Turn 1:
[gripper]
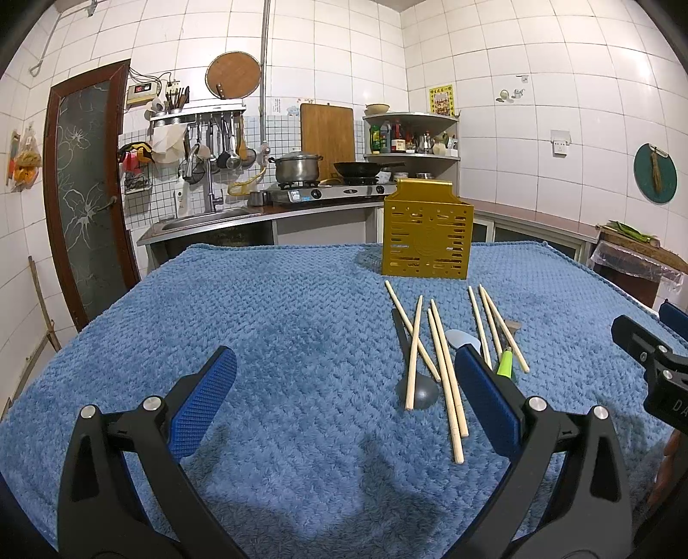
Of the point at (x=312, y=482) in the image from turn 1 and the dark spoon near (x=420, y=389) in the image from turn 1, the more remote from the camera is the dark spoon near (x=420, y=389) in the image from turn 1.
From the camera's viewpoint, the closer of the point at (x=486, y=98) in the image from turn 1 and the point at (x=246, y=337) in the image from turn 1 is the point at (x=246, y=337) in the image from turn 1.
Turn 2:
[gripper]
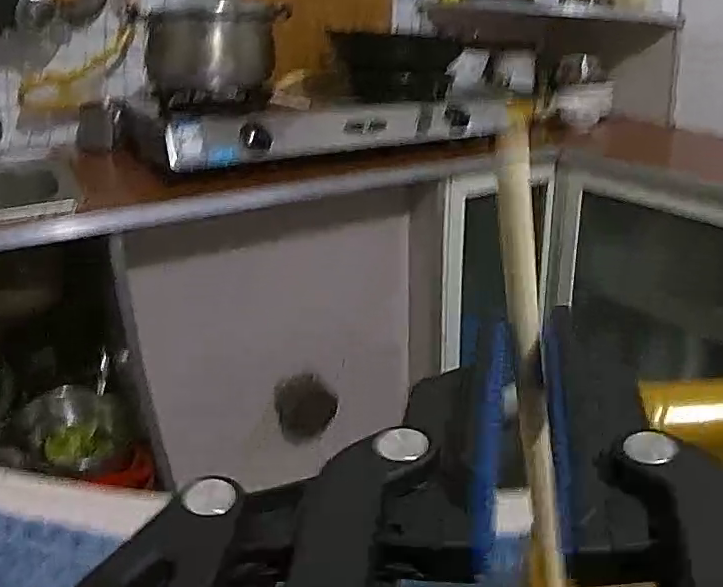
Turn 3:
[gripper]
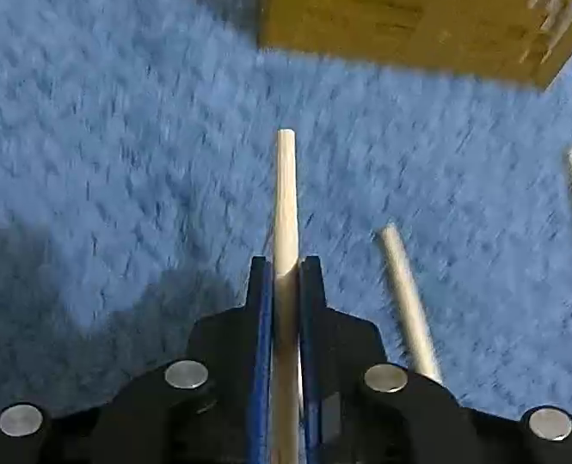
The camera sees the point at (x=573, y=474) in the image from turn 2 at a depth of 7.8 cm.
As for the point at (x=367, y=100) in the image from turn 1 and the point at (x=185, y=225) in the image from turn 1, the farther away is the point at (x=367, y=100) in the image from turn 1.
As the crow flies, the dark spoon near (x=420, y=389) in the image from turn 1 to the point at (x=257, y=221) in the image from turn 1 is 103.0 cm.
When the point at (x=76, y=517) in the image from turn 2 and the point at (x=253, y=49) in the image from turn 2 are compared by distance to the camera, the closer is the point at (x=76, y=517) in the image from turn 2.
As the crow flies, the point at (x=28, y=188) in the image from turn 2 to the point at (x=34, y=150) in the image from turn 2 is 33.3 cm.
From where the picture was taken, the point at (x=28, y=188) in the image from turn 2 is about 88.9 cm away.
